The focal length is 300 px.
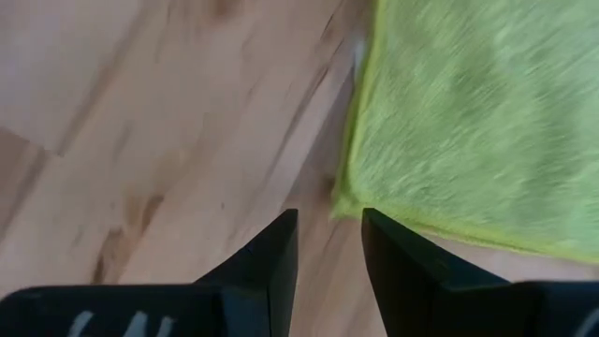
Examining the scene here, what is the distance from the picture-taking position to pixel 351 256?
4.86 inches

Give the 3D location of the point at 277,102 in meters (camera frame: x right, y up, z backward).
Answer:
(-0.010, 0.029, -0.129)

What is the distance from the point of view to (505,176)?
5.15 inches

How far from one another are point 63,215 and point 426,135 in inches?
6.00

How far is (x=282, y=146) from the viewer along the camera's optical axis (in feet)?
0.42

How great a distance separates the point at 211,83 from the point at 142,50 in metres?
0.03

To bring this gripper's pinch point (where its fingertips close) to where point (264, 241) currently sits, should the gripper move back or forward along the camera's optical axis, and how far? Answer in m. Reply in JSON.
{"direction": "back", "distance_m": 0.030}

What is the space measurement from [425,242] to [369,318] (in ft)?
0.20

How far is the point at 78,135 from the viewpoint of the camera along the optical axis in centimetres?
12.3

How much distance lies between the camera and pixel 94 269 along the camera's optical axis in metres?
0.12

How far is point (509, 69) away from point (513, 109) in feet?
0.06

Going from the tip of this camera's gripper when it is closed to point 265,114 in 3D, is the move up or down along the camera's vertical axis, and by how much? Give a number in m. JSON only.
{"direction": "up", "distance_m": 0.042}

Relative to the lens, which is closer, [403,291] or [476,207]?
[403,291]

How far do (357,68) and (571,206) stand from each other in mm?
111

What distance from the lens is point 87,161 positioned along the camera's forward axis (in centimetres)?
12.2

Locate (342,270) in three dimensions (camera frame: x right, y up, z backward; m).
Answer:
(0.017, -0.040, -0.123)

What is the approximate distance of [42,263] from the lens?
0.383ft

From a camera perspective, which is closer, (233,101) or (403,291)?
(403,291)

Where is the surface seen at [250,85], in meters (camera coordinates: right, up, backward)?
(-0.022, 0.036, -0.130)

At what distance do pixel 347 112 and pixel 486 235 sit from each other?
78 millimetres

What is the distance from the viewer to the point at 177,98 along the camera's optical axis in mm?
127

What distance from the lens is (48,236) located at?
0.12 metres

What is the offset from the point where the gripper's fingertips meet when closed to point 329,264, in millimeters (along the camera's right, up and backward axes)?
(1, -20, -13)

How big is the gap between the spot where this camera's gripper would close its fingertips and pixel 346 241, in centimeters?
2.0
